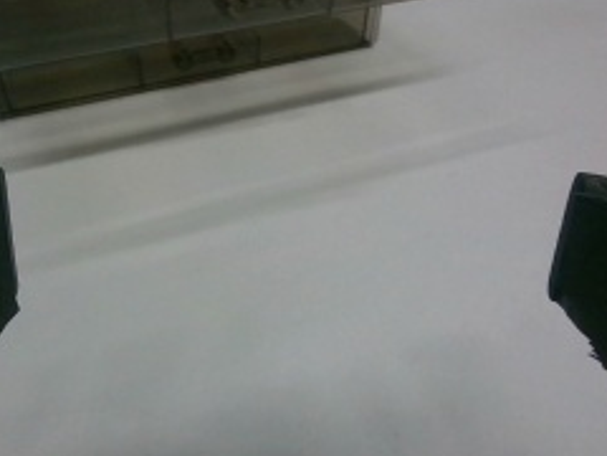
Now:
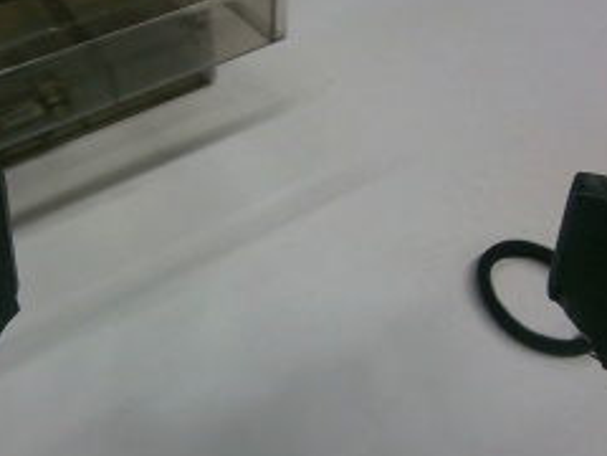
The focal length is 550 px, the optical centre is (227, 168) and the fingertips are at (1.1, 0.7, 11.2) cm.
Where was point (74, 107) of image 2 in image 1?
[305, 1]
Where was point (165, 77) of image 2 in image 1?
[367, 2]
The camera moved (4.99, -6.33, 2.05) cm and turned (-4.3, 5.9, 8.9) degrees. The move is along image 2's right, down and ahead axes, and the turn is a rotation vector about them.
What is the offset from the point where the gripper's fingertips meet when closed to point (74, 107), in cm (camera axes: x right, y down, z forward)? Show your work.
Match in image 1: (305, 1)
Lens distortion: small
With the camera's turn undone = (305, 1) rotated by (4.3, -5.9, -8.9) degrees = (219, -50)
Parallax in y = -50 − 107 = -157 px
Pixels from centre = -50 − 168 = -218 px
Depth = (focal length × move down − pixels from centre × move ahead) ÷ parallax = (550 × (-6.33) − (-218) × 2.05) ÷ (-157) = (-3481.5 − (-446.9)) ÷ (-157) = -3034.6 ÷ (-157) = 19.3 cm
Right of the camera = (x − centre x) × depth ÷ focal length = (74 − 227) × 19.3 ÷ 550 = -5.4 cm
Down from the camera = (y − centre y) × depth ÷ focal length = (107 − 168) × 19.3 ÷ 550 = -2.1 cm
From the fingertips = (right, down, depth) − fingertips = (-5.4, -2.1, 19.3) − (1.1, 0.7, 11.2) = (-6.5, -2.8, 8.1) cm
Between the fingers? no
